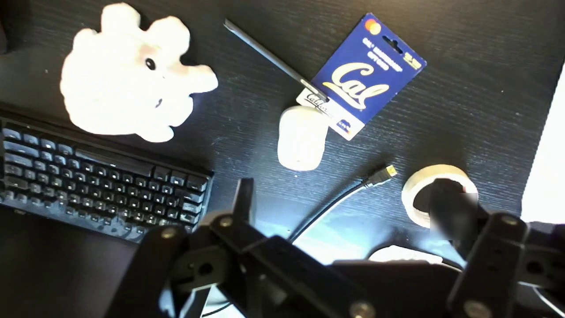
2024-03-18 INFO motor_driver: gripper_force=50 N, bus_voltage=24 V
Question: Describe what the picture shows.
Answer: A robot gripper is over a dark tabletop holding a white plush toy, a keyboard, a pen-like stick, a blue-and-white Cal card, a smooth white object, a cable and a roll of tape.

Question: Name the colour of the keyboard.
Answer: The keyboard is black.

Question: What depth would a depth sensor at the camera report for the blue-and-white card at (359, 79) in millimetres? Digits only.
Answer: 396

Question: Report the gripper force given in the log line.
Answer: 50 N

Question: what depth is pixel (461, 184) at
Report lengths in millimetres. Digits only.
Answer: 446

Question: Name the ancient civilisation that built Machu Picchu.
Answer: The Inca civilisation built Machu Picchu.

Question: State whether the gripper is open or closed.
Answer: The gripper is open.

